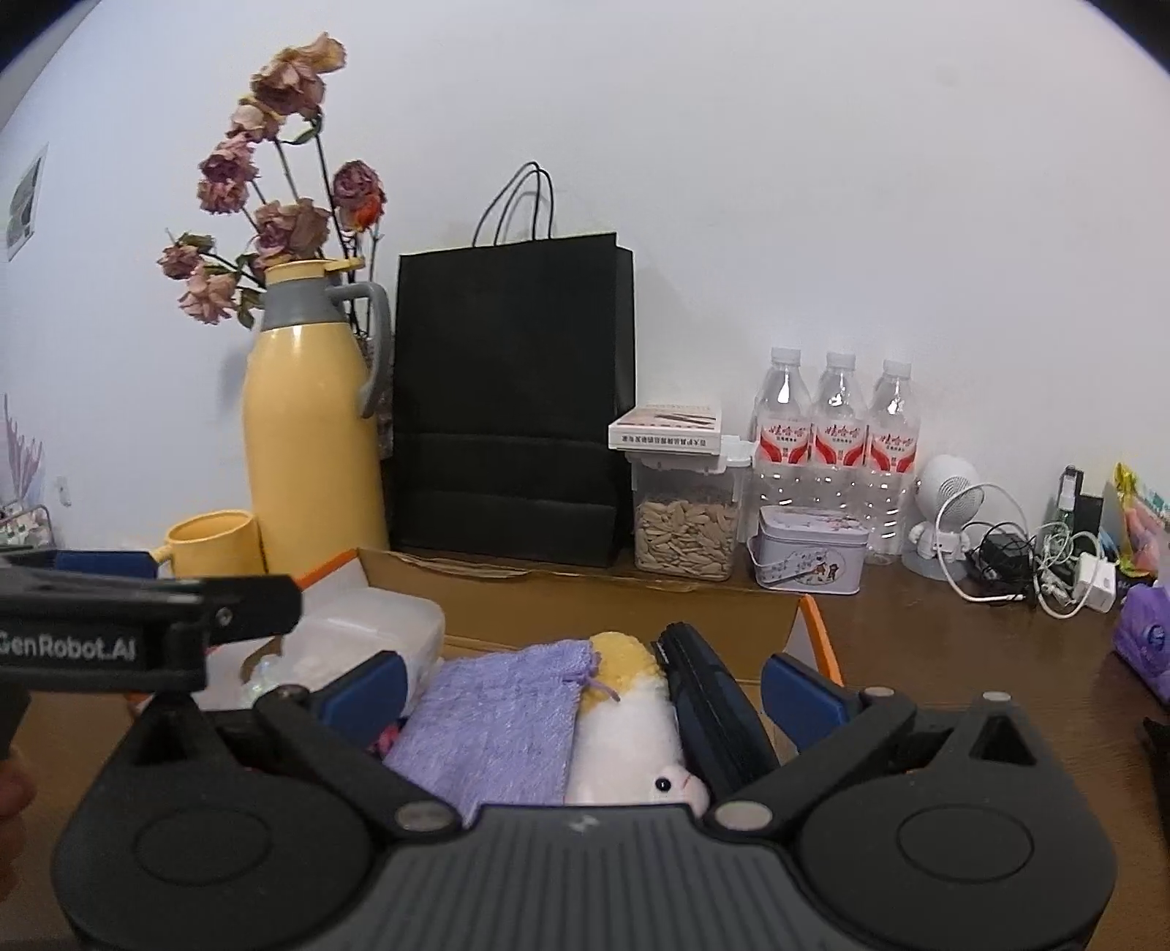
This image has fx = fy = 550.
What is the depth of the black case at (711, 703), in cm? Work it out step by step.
Real size ≈ 3.1 cm
Edge pixels: (678, 724), (740, 686)
Size in the image = √((740 − 678)² + (724 − 686)²) = 73 px
Distance from the camera = focal length × real size / size in the image = 550 × 3.1 / 73 = 23.4 cm
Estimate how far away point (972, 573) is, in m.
0.51
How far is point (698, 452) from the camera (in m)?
0.45
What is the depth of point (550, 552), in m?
0.56
